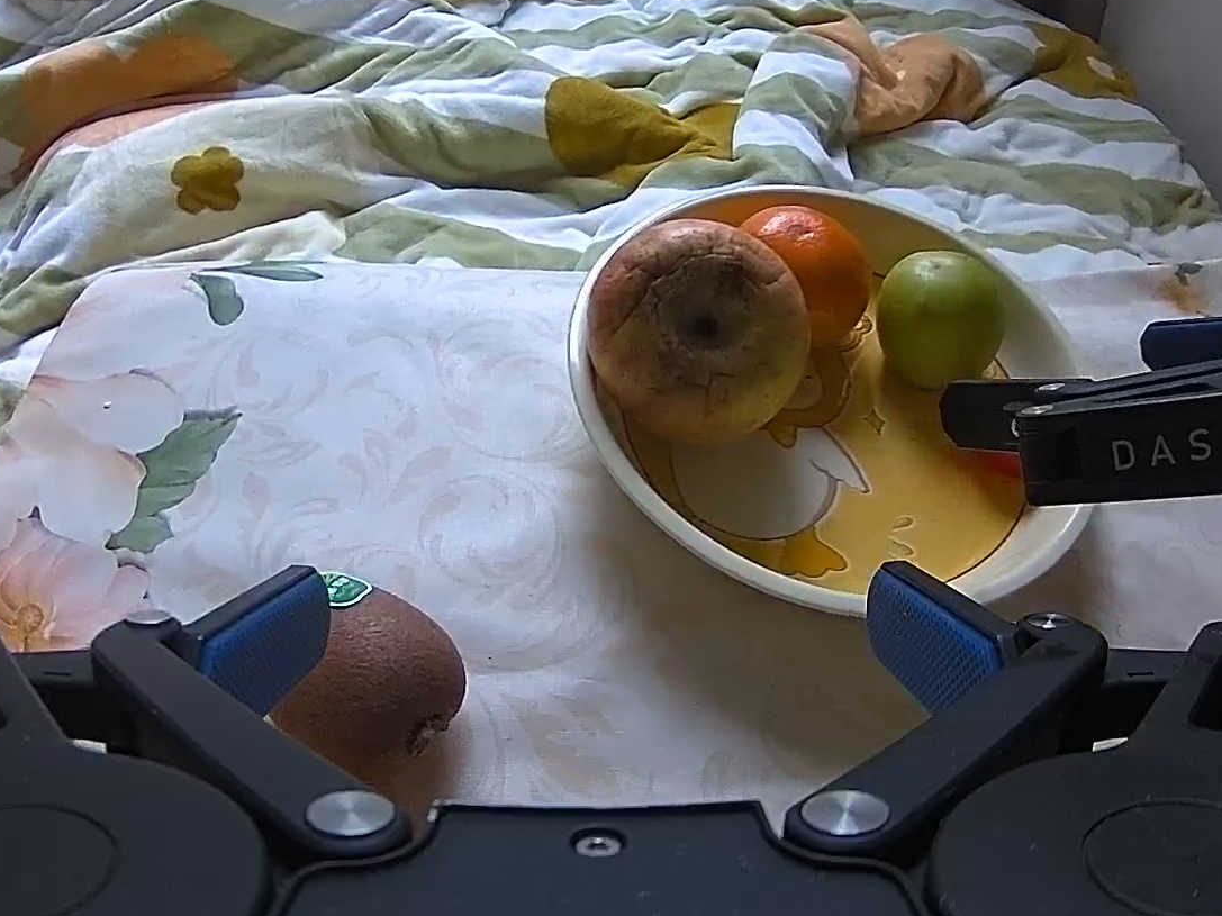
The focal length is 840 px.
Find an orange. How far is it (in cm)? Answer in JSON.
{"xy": [812, 243], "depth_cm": 29.7}
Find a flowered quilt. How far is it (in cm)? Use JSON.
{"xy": [474, 75], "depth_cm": 73.7}
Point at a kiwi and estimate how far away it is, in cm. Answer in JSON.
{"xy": [387, 685], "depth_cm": 19.6}
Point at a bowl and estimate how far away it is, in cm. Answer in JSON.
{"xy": [850, 481], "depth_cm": 28.1}
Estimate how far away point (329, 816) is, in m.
0.060
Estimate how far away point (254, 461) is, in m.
0.279
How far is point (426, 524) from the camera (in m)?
0.267
